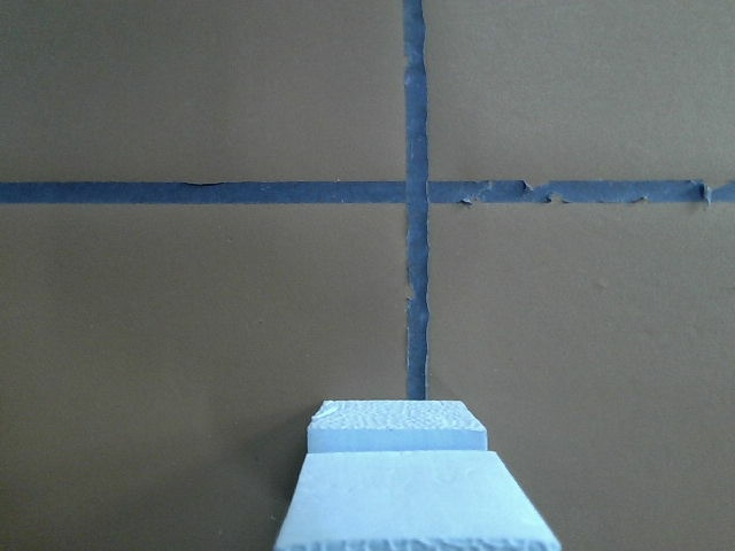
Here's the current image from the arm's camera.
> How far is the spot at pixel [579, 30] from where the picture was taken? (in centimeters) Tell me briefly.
I'd say 23.9 cm.
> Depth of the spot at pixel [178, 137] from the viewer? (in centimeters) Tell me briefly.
Depth: 23.9 cm.
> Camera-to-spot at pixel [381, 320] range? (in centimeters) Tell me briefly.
Maybe 23.4 cm.
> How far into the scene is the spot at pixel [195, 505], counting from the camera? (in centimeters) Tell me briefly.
Estimated at 23.1 cm.
